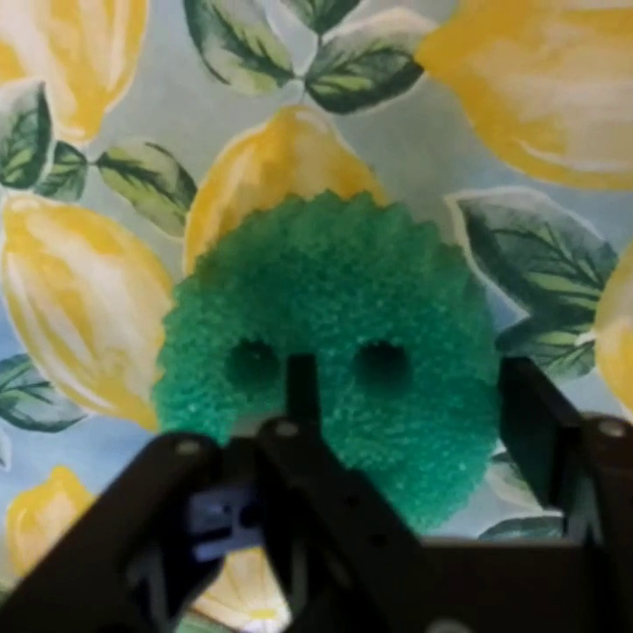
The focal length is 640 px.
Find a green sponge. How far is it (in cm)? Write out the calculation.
Position in the image: (335, 282)
Opposite edges: (185, 279), (498, 404)
Size in pixels = √((498 − 185)² + (404 − 279)²) = 337 px
Physical size ≈ 8.5 cm
Depth = focal length × physical size ÷ size in pixels = 640 × 8.5 ÷ 337 = 16.1 cm
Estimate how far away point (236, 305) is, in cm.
16.3
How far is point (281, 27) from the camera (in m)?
0.177
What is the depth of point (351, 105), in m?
0.180
